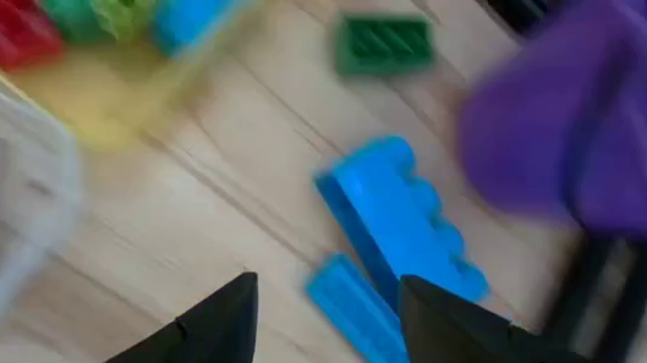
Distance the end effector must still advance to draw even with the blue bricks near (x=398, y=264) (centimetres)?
11.3 cm
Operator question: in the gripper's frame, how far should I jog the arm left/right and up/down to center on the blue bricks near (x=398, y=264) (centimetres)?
Right: 5.0 cm, then down: 4.9 cm
